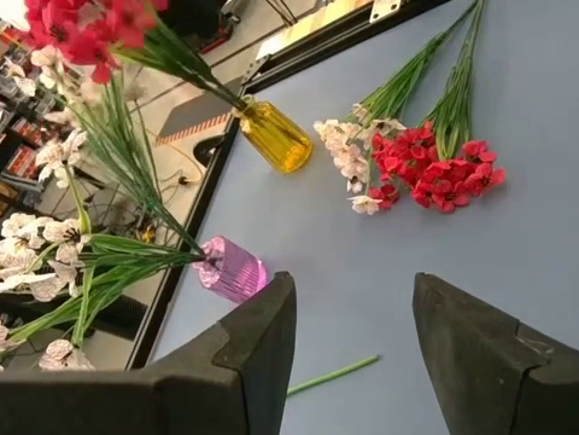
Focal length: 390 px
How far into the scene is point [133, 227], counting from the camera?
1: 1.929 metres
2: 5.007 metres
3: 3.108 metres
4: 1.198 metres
3
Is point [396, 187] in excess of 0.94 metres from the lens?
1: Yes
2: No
2
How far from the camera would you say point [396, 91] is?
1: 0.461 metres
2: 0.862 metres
1
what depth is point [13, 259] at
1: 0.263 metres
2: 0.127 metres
1
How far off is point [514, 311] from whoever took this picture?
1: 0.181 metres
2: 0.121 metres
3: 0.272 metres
3
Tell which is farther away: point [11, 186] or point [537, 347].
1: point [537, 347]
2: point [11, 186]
2
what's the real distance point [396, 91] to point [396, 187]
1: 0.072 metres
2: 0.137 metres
2
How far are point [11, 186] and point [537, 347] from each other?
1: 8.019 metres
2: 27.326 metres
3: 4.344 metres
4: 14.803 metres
3
